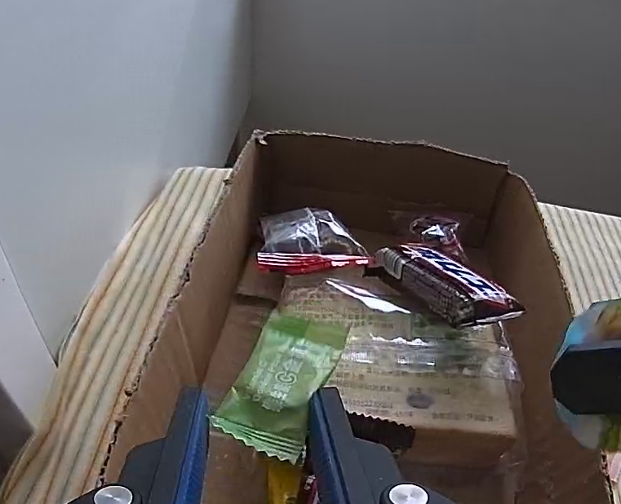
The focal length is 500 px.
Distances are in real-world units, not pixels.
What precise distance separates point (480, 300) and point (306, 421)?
0.108 metres

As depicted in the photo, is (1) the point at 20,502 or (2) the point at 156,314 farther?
(2) the point at 156,314

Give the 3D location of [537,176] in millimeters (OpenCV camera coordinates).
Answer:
(401, -134, 814)

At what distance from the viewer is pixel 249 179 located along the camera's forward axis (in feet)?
0.928

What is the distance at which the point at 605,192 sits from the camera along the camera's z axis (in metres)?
0.818

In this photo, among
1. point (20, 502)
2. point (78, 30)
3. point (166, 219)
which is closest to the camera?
point (20, 502)

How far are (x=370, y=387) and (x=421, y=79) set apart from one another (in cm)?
63.6

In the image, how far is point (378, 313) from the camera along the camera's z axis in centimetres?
21.8

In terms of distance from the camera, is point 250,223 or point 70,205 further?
point 250,223

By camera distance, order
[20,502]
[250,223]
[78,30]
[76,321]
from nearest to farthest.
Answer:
[20,502], [78,30], [76,321], [250,223]

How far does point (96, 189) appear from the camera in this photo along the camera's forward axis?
0.832ft

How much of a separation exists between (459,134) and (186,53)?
51.9 centimetres

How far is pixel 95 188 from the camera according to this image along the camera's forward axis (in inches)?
9.98

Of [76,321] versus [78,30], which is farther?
[76,321]

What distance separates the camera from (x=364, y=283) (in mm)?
232

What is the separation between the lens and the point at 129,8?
26.2 cm

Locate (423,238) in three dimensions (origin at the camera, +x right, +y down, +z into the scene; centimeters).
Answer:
(6.2, -0.7, 26.7)

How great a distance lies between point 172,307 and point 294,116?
639mm

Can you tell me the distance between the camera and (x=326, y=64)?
0.719m

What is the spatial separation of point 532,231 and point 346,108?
1.818ft

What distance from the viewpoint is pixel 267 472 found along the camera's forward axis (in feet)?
0.622

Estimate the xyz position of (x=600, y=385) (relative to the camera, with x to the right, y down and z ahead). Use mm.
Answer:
(71, 31, 104)

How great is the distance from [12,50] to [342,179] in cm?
20.6
